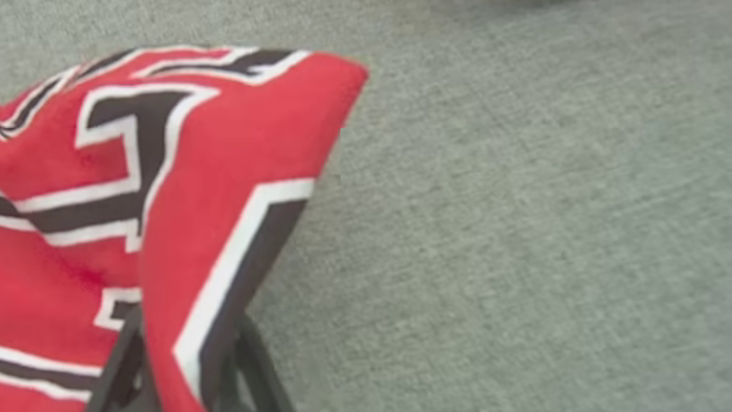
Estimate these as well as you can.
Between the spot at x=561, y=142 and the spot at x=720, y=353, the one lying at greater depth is the spot at x=561, y=142.
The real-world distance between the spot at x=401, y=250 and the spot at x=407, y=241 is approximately 2 mm.
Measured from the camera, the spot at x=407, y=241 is 141 mm away.
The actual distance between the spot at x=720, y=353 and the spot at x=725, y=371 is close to 3 mm.
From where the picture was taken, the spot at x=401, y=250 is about 140 mm away.
